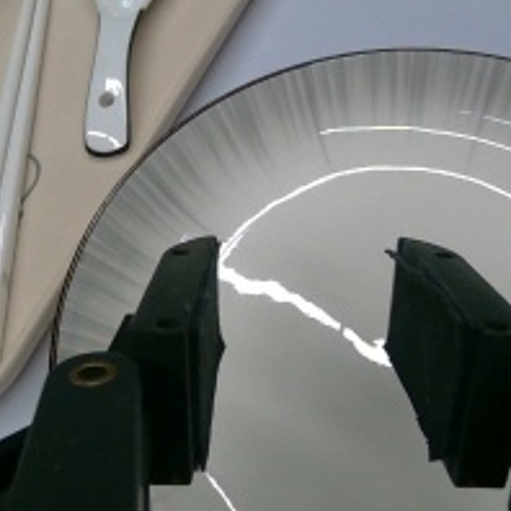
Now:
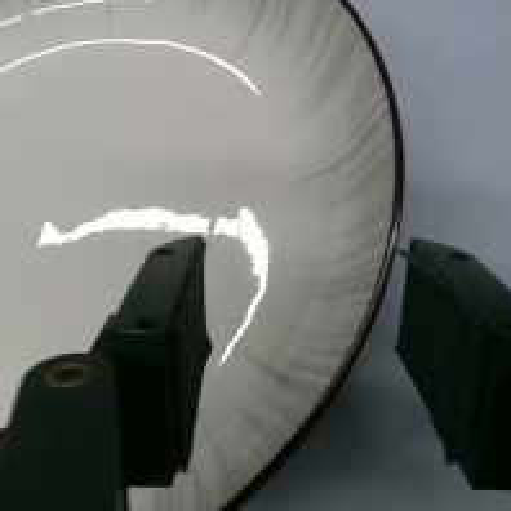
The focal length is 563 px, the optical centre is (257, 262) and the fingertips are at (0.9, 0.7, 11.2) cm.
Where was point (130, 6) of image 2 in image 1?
[496, 152]
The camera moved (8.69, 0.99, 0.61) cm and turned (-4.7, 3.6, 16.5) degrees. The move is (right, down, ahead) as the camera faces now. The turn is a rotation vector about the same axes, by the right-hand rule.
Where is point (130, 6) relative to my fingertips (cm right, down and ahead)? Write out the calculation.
Same point in image 1: (496, 152)
Lens distortion: small
Corrected for the turn = (496, 152) rotated by (4.7, -3.6, -16.5) degrees = (414, 48)
Shift in x = 414 − 130 = 284 px
Pixels from centre = 414 − 257 = 157 px
Depth = (focal length × move right − pixels from centre × move ahead) ÷ shift = (563 × 8.69 − 157 × 0.61) ÷ 284 = (4892.47 − 95.77) ÷ 284 = 4796.7 ÷ 284 = 16.9 cm
Right of the camera = (x − centre x) × depth ÷ focal length = (130 − 257) × 16.9 ÷ 563 = -3.8 cm
Down from the camera = (y − centre y) × depth ÷ focal length = (6 − 262) × 16.9 ÷ 563 = -7.7 cm
From the fingertips = (right, down, depth) − fingertips = (-3.8, -7.7, 16.9) − (0.9, 0.7, 11.2) = (-4.7, -8.4, 5.7) cm
Would the fingertips close on that exact spot? no
